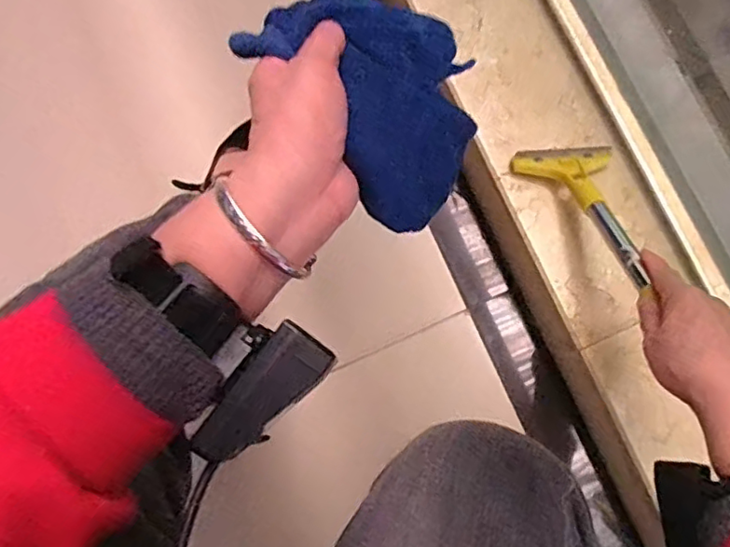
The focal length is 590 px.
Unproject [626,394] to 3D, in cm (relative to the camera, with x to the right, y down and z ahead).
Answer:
(24.6, 11.4, 53.0)

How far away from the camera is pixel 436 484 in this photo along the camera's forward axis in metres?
0.324

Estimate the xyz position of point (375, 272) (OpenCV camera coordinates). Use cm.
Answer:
(1.3, -0.1, 67.2)

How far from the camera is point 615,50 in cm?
56.8

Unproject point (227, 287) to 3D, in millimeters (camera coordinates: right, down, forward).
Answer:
(-59, 6, 267)

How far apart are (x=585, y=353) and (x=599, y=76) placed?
0.280m

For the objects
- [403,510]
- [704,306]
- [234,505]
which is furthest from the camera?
[234,505]

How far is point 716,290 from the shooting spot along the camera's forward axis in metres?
0.522

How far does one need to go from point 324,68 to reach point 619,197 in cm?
37.6

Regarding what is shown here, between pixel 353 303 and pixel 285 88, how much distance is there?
0.405 meters

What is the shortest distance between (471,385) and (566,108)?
0.326 meters

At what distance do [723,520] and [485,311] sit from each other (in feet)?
1.310

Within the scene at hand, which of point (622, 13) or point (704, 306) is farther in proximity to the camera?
point (622, 13)

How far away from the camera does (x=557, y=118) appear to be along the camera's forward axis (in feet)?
1.906

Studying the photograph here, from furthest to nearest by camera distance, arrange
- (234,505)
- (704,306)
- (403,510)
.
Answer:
(234,505) > (704,306) > (403,510)

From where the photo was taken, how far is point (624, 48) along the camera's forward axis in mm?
565

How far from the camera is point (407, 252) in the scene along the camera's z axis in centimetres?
67.2

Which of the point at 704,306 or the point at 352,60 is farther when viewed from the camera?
the point at 704,306

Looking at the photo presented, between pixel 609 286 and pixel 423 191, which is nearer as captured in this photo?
pixel 423 191

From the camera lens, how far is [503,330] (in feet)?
2.216

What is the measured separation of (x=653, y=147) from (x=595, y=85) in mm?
87

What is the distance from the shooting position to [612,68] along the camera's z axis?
56.7 cm

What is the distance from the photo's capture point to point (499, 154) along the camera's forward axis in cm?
57.7
